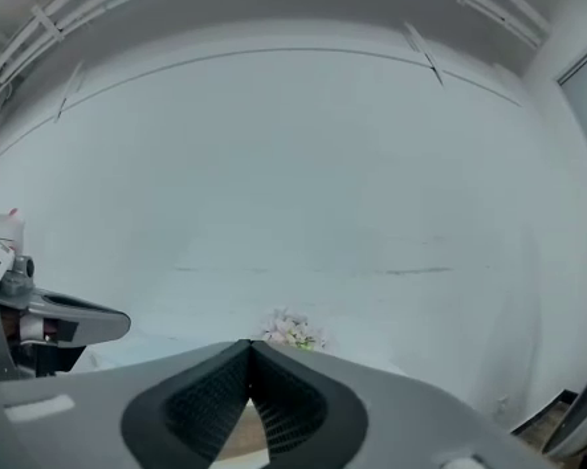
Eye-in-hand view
- From the camera's point of view, is the spot at (203, 101) or the spot at (414, 351) farther away?
- The spot at (203, 101)
- Please tell me the depth of the spot at (133, 232) as seen from the camera. Roughly is fine.
- Around 0.60 metres
- In this picture, how far from the camera is the spot at (150, 237)? Roughly is fine.
- Around 0.60 metres
- i need the depth for the spot at (155, 143)
Roughly is fine.
- Around 0.66 metres
